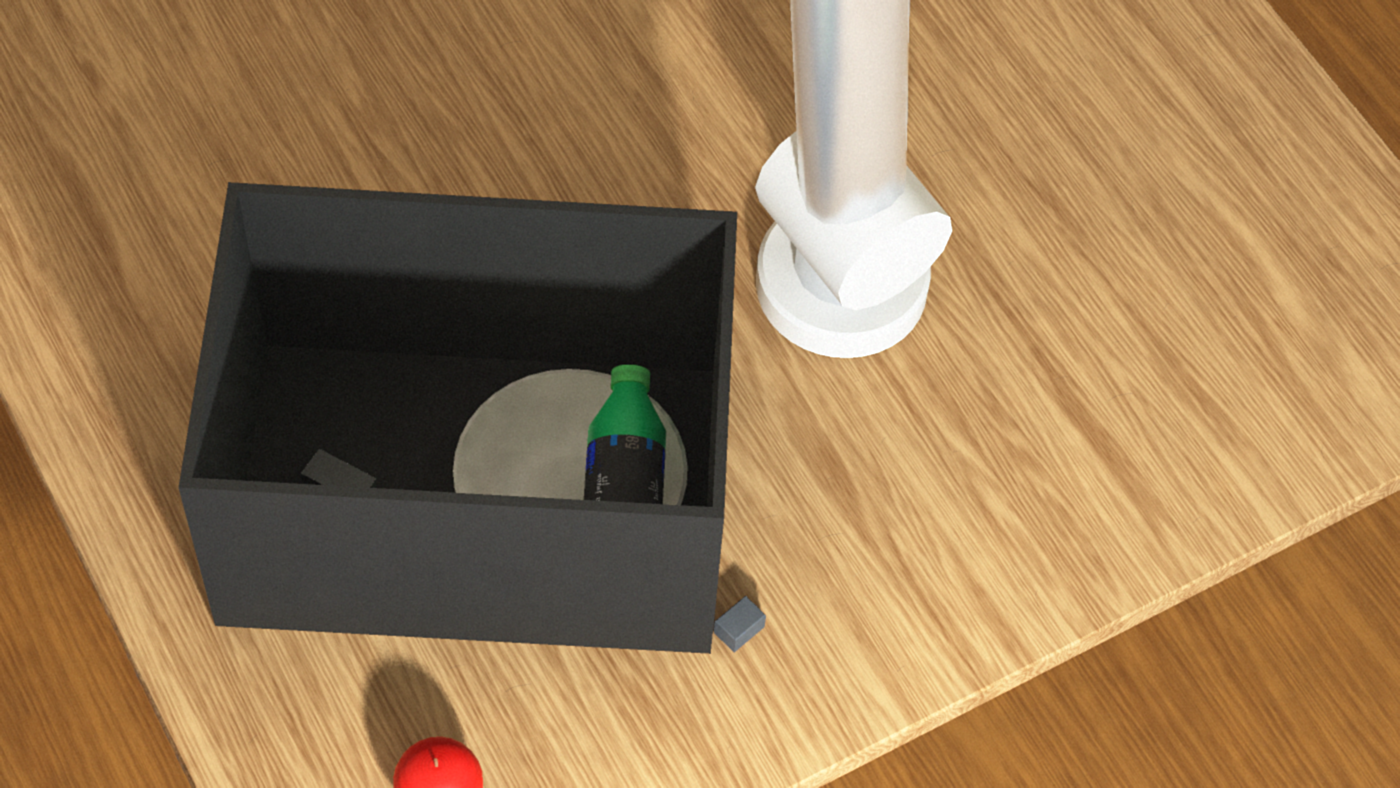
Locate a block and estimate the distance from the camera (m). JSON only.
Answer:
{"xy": [739, 624], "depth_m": 2.039}

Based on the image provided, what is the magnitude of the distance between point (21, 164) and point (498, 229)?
492 millimetres

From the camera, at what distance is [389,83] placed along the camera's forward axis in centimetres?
231.8

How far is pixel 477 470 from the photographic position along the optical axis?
209.0 cm

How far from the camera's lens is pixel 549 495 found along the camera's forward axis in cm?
210.8

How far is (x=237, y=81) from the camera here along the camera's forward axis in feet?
7.587

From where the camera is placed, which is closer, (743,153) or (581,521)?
(581,521)

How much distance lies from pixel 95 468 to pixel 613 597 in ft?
1.461

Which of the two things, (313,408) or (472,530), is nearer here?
(472,530)

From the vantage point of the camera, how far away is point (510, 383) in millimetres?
2164

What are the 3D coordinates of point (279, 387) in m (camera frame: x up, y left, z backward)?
(0.005, 0.339, -2.154)

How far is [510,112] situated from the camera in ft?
7.569

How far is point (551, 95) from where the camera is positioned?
231.8 cm

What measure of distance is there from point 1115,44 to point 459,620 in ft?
2.661

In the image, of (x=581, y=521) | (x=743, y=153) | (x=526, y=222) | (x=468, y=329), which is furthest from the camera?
(x=743, y=153)

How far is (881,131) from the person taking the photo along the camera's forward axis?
196.5 cm

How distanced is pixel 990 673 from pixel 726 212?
0.409 meters

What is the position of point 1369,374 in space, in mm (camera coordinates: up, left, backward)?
(16, -552, -2204)
